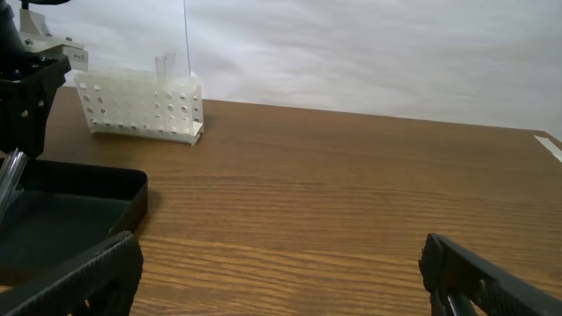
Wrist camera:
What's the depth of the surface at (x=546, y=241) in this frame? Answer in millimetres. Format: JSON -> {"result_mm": 356}
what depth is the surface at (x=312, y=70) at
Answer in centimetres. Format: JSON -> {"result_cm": 59.2}
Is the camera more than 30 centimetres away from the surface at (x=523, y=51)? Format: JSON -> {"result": true}
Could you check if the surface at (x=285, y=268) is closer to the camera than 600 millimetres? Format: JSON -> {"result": true}
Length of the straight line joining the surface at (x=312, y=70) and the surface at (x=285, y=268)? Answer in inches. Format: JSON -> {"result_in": 16.6}
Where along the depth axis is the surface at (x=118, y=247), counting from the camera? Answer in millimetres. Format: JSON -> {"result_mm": 87}
